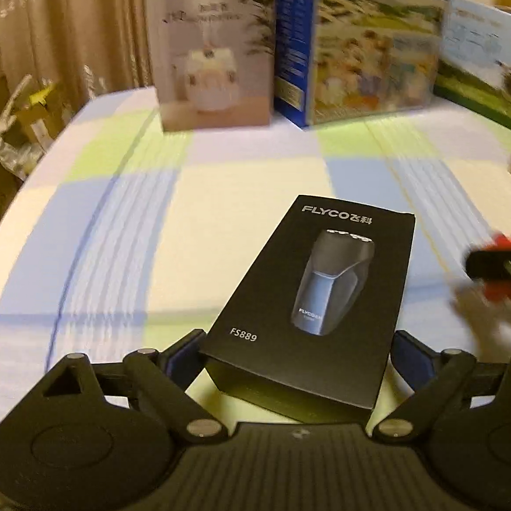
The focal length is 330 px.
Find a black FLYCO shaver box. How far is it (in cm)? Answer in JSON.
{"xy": [300, 340], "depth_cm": 13.3}
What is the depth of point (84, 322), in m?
0.187
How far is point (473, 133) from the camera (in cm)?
42.1
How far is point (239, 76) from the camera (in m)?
0.318
